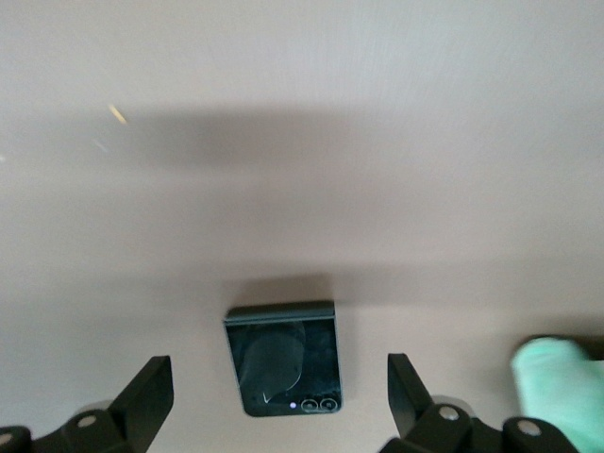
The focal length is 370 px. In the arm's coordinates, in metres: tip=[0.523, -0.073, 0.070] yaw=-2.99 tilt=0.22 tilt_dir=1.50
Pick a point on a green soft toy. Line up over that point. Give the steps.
Green soft toy: at (561, 385)
Spot straight below the gripper: (292, 280)
Gap right in the image ~ 0.157 m
Gap up in the image ~ -0.045 m
Image right, in the arm's axes = (cos(yaw), sin(yaw)) = (cos(-2.99), sin(-2.99)) = (-0.989, -0.151)
Image up, in the arm's axes = (-sin(yaw), cos(yaw)) = (0.151, -0.989)
Move = gap right * image right + gap up * image up = 0.157 * (-0.989, -0.151) + (-0.045) * (0.151, -0.989) = (-0.162, 0.021) m
Goal = tip + move = (0.523, -0.073) + (-0.162, 0.021) = (0.361, -0.052) m
Distance to move = sqrt((-0.162)**2 + 0.021**2) = 0.163 m
Lined up before the move (within 0.02 m)? 0.163 >= 0.02, so no
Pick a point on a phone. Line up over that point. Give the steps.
Phone: at (283, 359)
Spot straight below the gripper: (292, 280)
Gap right in the image ~ -0.006 m
Gap up in the image ~ -0.050 m
Image right, in the arm's axes = (cos(yaw), sin(yaw)) = (cos(-2.99), sin(-2.99)) = (-0.989, -0.151)
Image up, in the arm's axes = (-sin(yaw), cos(yaw)) = (0.151, -0.989)
Move = gap right * image right + gap up * image up = -0.006 * (-0.989, -0.151) + (-0.050) * (0.151, -0.989) = (-0.002, 0.050) m
Goal = tip + move = (0.523, -0.073) + (-0.002, 0.050) = (0.521, -0.023) m
Distance to move = sqrt((-0.002)**2 + 0.050**2) = 0.050 m
Lined up before the move (within 0.02 m)? 0.050 >= 0.02, so no
